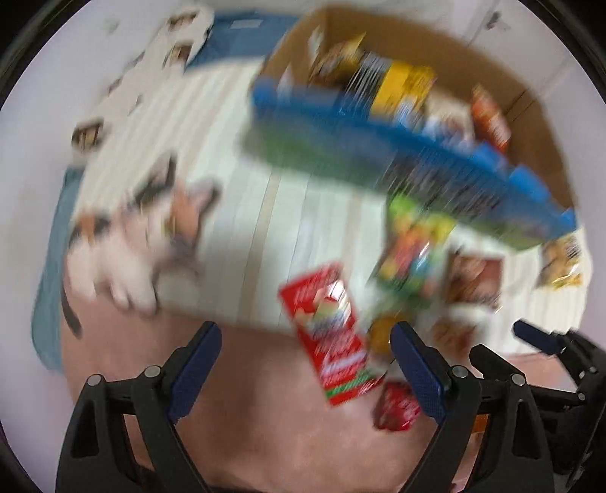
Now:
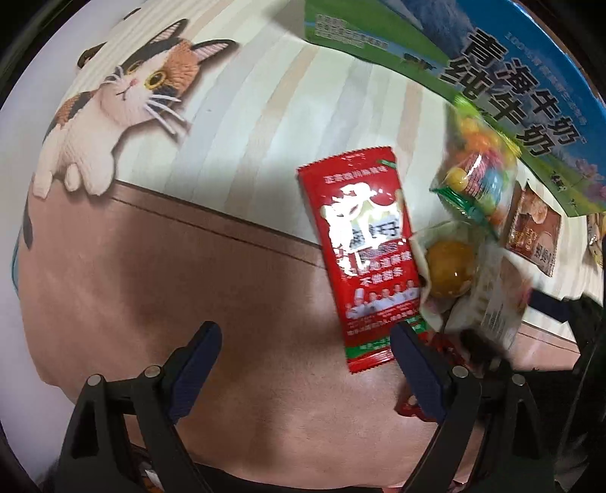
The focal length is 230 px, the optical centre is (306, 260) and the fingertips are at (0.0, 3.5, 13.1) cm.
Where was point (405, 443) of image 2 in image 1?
[385, 451]
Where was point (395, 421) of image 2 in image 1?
[371, 436]
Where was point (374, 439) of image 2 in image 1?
[358, 450]
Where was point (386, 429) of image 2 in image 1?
[366, 442]
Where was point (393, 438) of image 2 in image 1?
[374, 448]
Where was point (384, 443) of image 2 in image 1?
[368, 452]
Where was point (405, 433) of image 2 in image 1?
[383, 444]
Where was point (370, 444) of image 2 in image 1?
[356, 454]
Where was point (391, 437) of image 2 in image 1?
[372, 447]
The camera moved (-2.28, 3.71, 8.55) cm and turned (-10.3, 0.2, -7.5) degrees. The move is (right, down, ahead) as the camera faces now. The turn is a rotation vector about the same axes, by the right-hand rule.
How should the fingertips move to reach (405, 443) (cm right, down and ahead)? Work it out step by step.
Match in image 1: (385, 451)
Lens distortion: too large to triangulate
Depth ≈ 13.8 cm
Right of the camera ≈ 8.5 cm
Down from the camera ≈ 15.9 cm
From the fingertips = (right, down, depth) - fingertips = (8.5, 15.9, 13.8) - (0.0, 3.5, 13.1) = (8.5, 12.4, 0.7) cm
Would closing now pinch that exact spot? no
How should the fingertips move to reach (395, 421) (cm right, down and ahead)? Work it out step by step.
Match in image 1: (371, 436)
Lens distortion: too large to triangulate
Depth ≈ 13.7 cm
Right of the camera ≈ 6.9 cm
Down from the camera ≈ 12.6 cm
From the fingertips = (right, down, depth) - fingertips = (6.9, 12.6, 13.7) - (0.0, 3.5, 13.1) = (6.9, 9.1, 0.6) cm
Would closing now pinch that exact spot? no
